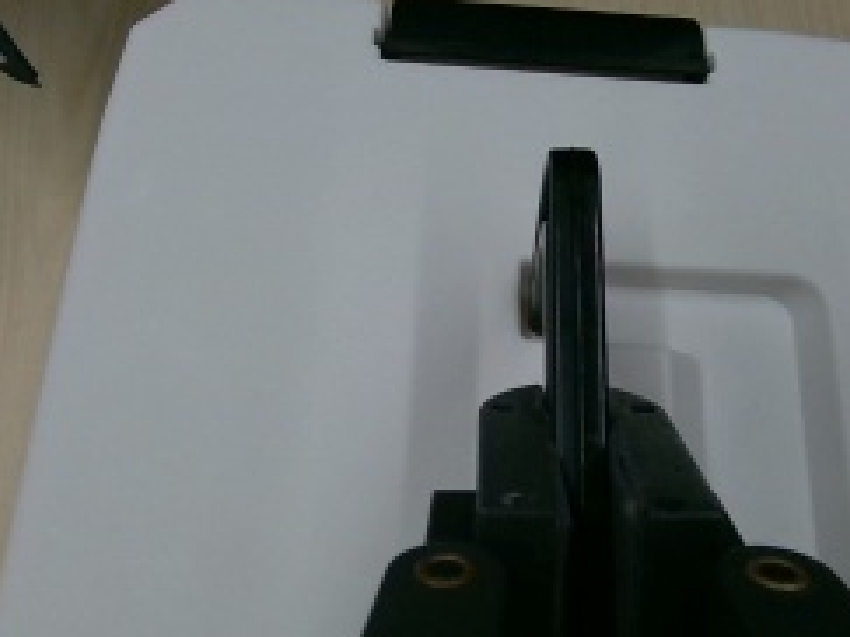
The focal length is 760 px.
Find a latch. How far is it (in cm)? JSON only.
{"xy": [543, 40], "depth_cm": 14.8}
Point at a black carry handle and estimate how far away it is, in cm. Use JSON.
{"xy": [571, 271], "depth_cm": 9.8}
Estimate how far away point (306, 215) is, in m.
0.130
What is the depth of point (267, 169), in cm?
13.2
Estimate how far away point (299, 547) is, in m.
0.105
